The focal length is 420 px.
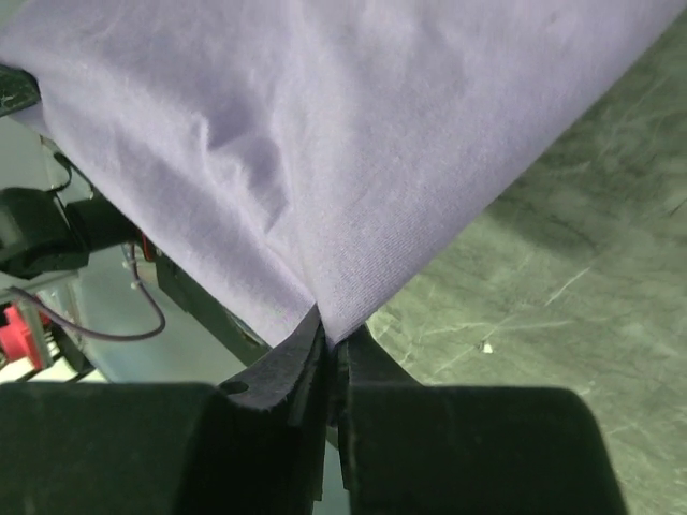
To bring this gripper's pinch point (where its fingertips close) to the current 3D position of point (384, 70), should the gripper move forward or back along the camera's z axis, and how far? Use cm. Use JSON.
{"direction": "forward", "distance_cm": 2.5}

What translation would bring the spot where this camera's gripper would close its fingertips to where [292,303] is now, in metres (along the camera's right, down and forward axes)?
(-0.017, -0.001, 0.009)

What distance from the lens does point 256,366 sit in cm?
8.7

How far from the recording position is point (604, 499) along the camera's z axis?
0.029 meters

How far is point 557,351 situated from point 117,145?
0.252 meters

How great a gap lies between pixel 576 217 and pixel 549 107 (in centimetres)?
7.5

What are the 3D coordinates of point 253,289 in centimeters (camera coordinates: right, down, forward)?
(-3.9, 1.4, 16.9)

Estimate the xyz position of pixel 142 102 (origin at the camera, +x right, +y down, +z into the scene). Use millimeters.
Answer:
(-99, -72, 197)

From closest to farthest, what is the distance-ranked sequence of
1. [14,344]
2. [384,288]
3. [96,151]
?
[384,288] < [96,151] < [14,344]

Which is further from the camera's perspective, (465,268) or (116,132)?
(465,268)

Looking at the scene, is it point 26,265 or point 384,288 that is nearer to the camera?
point 384,288

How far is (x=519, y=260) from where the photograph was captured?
225 millimetres

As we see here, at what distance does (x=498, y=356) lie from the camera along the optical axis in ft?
0.831

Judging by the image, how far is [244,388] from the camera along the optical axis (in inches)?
2.83

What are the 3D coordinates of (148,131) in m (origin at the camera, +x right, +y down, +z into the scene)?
(-0.097, -0.059, 0.200)

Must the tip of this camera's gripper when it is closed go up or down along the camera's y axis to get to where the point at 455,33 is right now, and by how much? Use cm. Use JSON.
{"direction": "up", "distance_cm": 10.5}

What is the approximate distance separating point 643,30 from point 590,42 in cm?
2.1

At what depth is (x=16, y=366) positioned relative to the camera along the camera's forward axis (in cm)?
130.3

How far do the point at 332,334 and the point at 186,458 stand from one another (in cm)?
7.8

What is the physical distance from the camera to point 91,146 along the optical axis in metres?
0.208

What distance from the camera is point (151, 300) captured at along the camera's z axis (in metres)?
0.565

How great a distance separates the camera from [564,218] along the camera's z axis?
20.4cm

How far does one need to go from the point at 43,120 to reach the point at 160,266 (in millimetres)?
320

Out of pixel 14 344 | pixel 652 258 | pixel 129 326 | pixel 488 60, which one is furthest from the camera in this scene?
pixel 14 344

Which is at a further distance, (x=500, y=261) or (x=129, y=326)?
(x=129, y=326)

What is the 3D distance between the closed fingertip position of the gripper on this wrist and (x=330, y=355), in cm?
5.1

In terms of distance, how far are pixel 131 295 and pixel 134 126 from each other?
50.0cm
